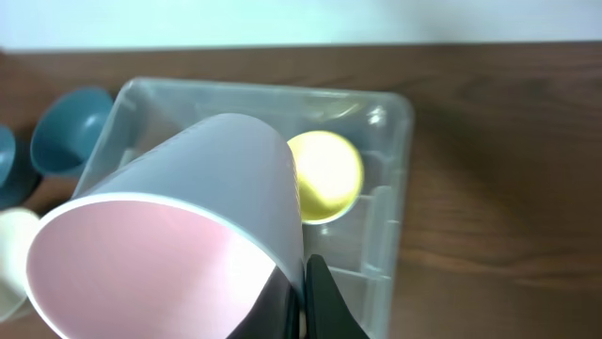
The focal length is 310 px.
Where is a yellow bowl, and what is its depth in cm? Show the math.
Location: (329, 168)
Endpoints: (321, 131), (336, 217)
Size in pixels = √((336 - 321)² + (217 - 131)²) = 87 px
True size ≈ 11.3 cm
Distance from the camera = focal length · true size / size in pixels = 310 · 11.3 / 87 = 40.3 cm
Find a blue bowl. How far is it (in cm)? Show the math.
Location: (73, 119)
Endpoints: (47, 175), (87, 87)
Size in pixels = √((87 - 47)² + (175 - 87)²) = 97 px
True size ≈ 16.8 cm
Distance from the camera = focal length · true size / size in pixels = 310 · 16.8 / 97 = 53.7 cm
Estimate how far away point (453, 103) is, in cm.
45.2
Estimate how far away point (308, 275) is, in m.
0.083
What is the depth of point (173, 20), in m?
0.536
